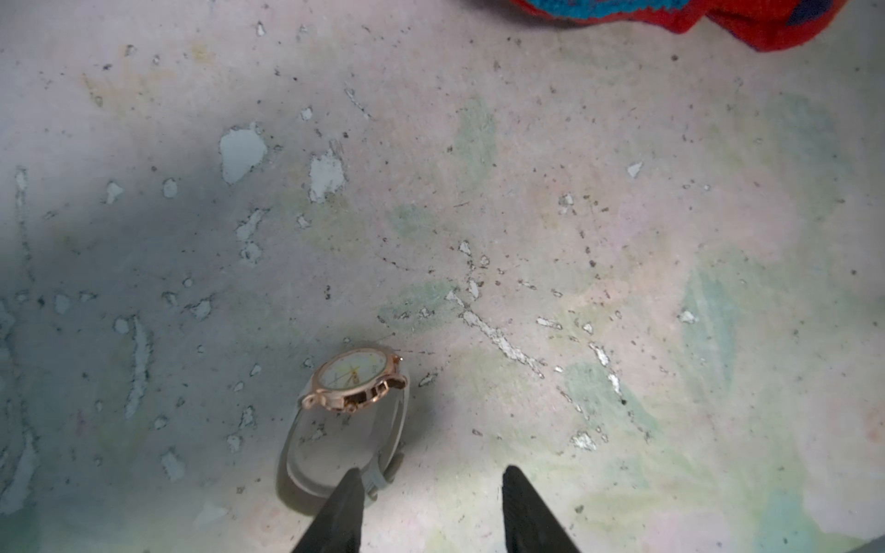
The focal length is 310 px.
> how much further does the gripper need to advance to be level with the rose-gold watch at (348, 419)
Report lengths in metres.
Looks like 0.03 metres.
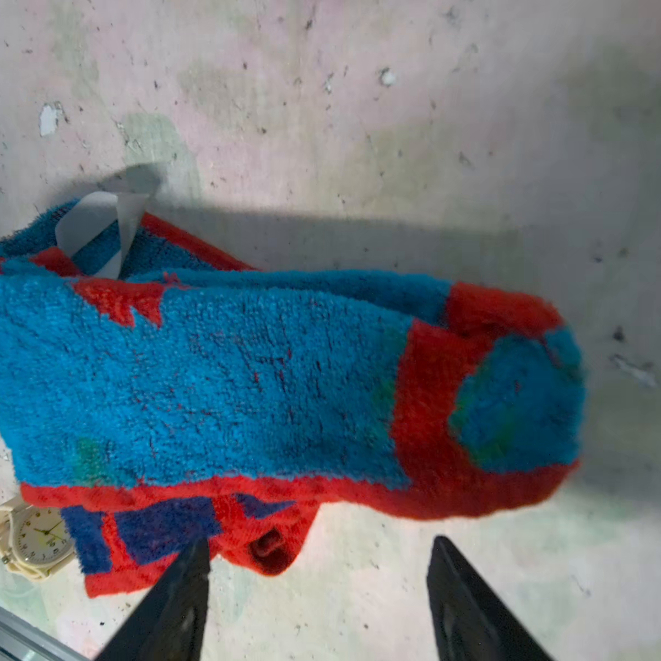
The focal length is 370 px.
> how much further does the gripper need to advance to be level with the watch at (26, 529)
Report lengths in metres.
Looks like 0.07 metres.
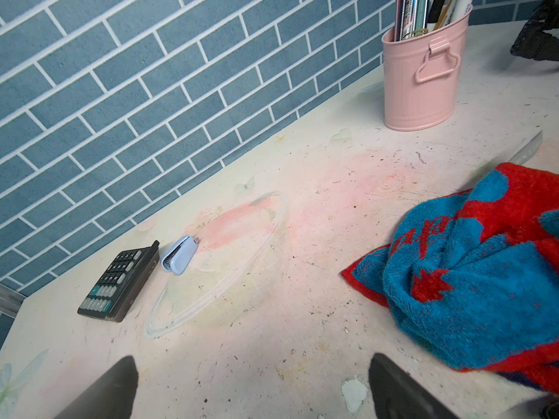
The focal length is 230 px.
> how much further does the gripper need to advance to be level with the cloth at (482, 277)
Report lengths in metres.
Looks like 0.06 metres.
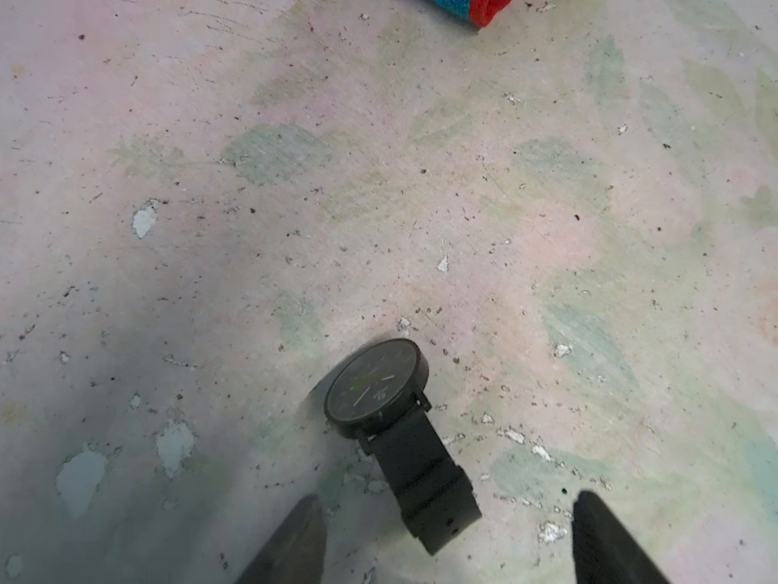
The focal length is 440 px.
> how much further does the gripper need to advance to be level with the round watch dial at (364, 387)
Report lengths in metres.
Looks like 0.06 metres.
